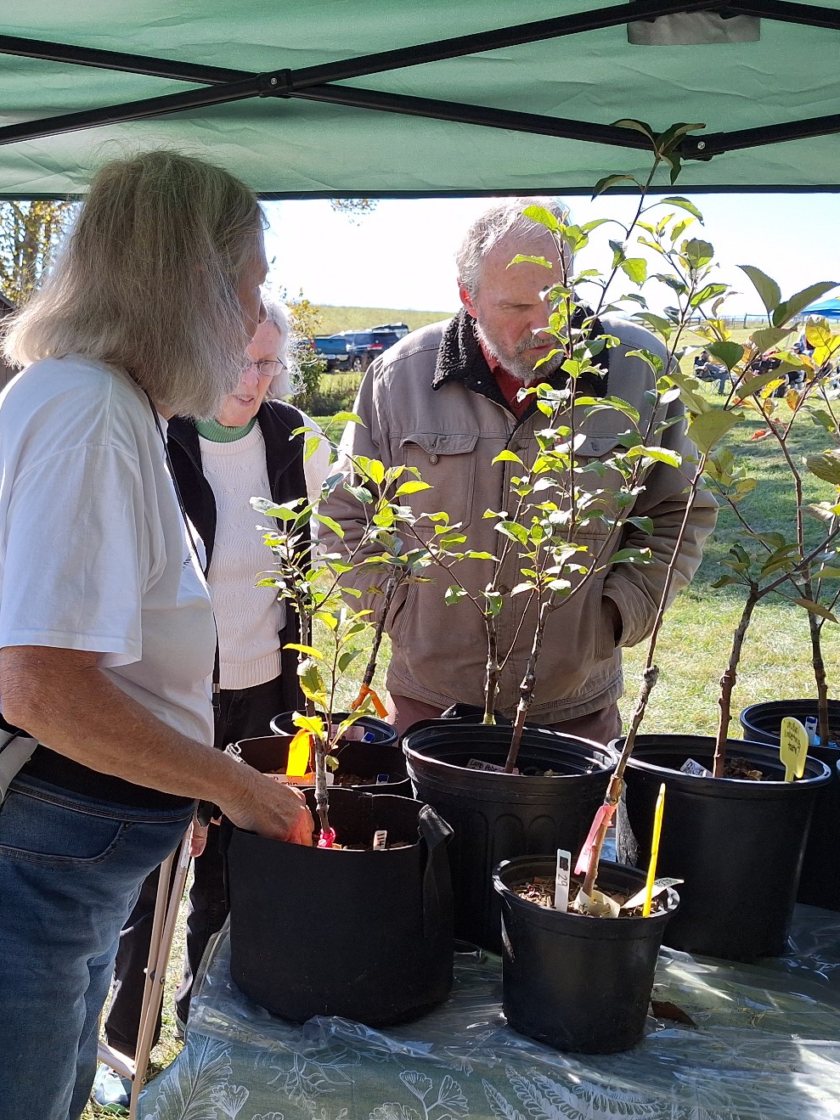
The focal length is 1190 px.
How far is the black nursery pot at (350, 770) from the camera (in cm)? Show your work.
Opposite edges: (239, 756), (407, 769)
Real size ≈ 24.6 cm
Size in the image = √((407 - 239)² + (769 - 756)²) = 169 px
Depth = focal length × real size / size in the image = 1190 × 24.6 / 169 = 173.2 cm
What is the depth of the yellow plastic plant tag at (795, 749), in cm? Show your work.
Opposite edges: (792, 717), (792, 781)
Real size ≈ 7.7 cm
Size in the image = 781 - 717 = 64 px
Depth = focal length × real size / size in the image = 1190 × 7.7 / 64 = 143.2 cm
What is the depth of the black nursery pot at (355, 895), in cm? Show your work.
Opposite edges: (344, 789), (344, 1018)
Real size ≈ 25.5 cm
Size in the image = 1018 - 789 = 229 px
Depth = focal length × real size / size in the image = 1190 × 25.5 / 229 = 132.5 cm
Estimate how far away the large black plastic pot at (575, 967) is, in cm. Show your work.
Opposite edges: (555, 858), (555, 1048)
Real size ≈ 20.4 cm
Size in the image = 1048 - 858 = 190 px
Depth = focal length × real size / size in the image = 1190 × 20.4 / 190 = 127.8 cm
